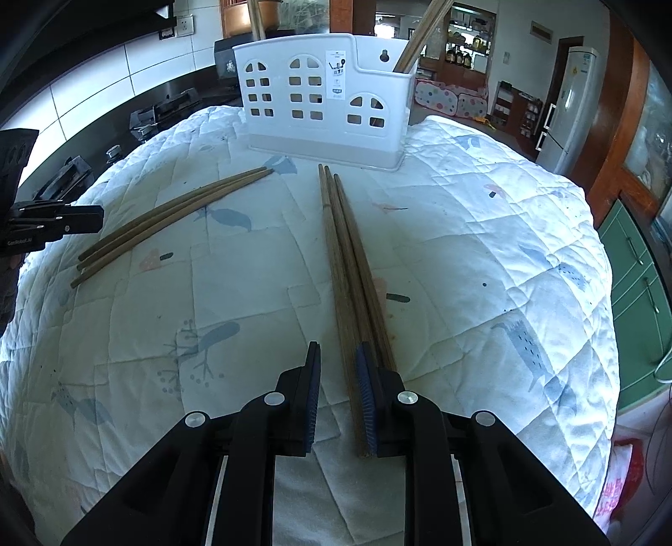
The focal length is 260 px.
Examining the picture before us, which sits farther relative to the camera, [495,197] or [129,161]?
[129,161]

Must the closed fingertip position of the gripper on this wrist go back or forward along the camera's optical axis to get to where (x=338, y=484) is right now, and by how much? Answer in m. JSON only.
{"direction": "back", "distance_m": 0.034}

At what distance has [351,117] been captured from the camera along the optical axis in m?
0.211

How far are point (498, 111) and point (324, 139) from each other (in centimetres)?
425.6

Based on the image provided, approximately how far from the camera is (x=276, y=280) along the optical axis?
6.46 inches

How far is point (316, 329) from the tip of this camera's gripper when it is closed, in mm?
22

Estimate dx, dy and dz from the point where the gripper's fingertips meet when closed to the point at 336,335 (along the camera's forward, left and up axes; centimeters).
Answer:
(1.3, 0.0, 0.9)

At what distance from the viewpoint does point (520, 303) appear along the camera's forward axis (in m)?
0.152

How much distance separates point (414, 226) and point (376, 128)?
10.8cm

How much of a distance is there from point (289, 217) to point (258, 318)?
0.303 feet

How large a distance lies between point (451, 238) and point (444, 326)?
0.081 meters

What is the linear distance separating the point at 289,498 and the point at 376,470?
44 mm

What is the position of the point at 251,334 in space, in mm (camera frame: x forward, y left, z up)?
(142, 48, -28)

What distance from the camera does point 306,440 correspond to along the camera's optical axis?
0.216 ft

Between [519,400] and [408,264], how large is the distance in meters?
0.117

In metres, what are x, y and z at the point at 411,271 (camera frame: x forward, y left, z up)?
(0.168, -0.052, 0.009)

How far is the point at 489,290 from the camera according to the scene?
0.520 feet

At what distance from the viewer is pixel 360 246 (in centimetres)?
17.7

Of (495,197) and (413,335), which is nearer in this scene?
(413,335)

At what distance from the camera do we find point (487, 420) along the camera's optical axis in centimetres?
6.2

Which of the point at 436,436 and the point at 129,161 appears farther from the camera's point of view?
the point at 129,161

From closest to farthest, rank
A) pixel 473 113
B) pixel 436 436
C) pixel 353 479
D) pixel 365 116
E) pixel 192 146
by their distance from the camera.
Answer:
pixel 436 436
pixel 353 479
pixel 365 116
pixel 192 146
pixel 473 113

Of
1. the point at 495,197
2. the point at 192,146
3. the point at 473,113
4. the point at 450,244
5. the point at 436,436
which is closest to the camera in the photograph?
the point at 436,436

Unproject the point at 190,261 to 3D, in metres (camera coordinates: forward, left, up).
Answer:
(0.175, 0.110, 0.019)

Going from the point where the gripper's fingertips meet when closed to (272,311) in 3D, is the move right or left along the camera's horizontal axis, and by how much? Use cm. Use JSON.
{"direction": "left", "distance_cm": 3.8}

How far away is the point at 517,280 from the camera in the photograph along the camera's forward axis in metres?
0.164

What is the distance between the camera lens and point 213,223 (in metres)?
0.200
